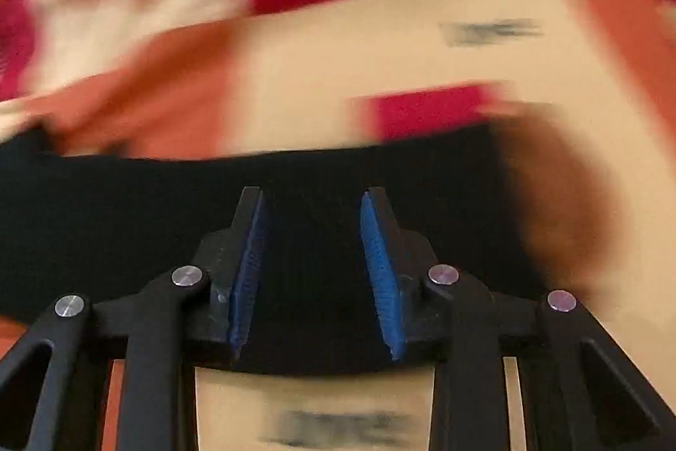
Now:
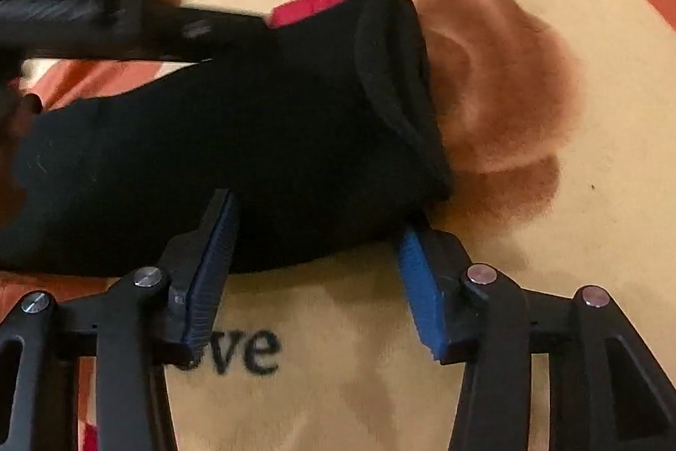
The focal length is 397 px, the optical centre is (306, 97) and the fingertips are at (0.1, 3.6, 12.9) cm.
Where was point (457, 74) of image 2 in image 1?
[527, 204]
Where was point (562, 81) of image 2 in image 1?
[601, 216]
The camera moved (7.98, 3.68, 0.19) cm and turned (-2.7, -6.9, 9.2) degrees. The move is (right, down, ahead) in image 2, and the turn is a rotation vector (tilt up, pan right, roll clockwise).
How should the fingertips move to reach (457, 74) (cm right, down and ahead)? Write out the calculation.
Same point in image 1: (527, 204)
Lens distortion: too large to triangulate
Estimated depth ≈ 15.0 cm
Right of the camera ≈ 6.0 cm
Down from the camera ≈ -0.9 cm
Offset = (right, down, depth) - fingertips = (6.0, -0.9, 15.0) - (0.1, 3.6, 12.9) = (5.9, -4.5, 2.1) cm
Between the fingers? no
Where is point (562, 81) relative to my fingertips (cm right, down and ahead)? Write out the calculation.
Same point in image 1: (601, 216)
Lens distortion: too large to triangulate
Estimated depth ≈ 12.5 cm
Right of the camera ≈ 9.5 cm
Down from the camera ≈ -0.6 cm
Offset = (right, down, depth) - fingertips = (9.5, -0.6, 12.5) - (0.1, 3.6, 12.9) = (9.4, -4.2, -0.4) cm
Between the fingers? no
